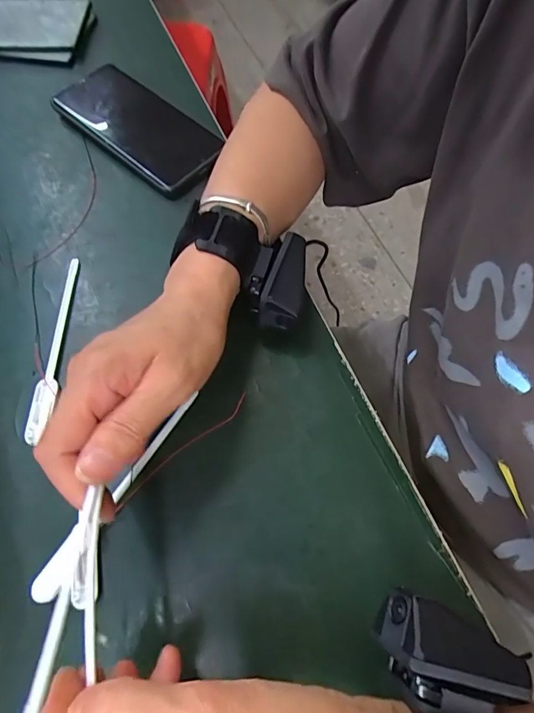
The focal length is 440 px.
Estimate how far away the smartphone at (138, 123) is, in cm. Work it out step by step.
Opposite edges: (72, 84), (206, 175)
True size parallel to the image plane ~ 15.0 cm
Size in the image = sqrt((206 - 72)**2 + (175 - 84)**2) = 162 px
Distance = focal length * true size / size in the image = 440 * 15.0 / 162 = 40.7 cm
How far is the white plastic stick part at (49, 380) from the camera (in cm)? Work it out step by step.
Opposite edges: (79, 262), (29, 446)
True size parallel to the image plane ~ 13.6 cm
Size in the image = sqrt((79 - 29)**2 + (446 - 262)**2) = 191 px
Distance = focal length * true size / size in the image = 440 * 13.6 / 191 = 31.3 cm
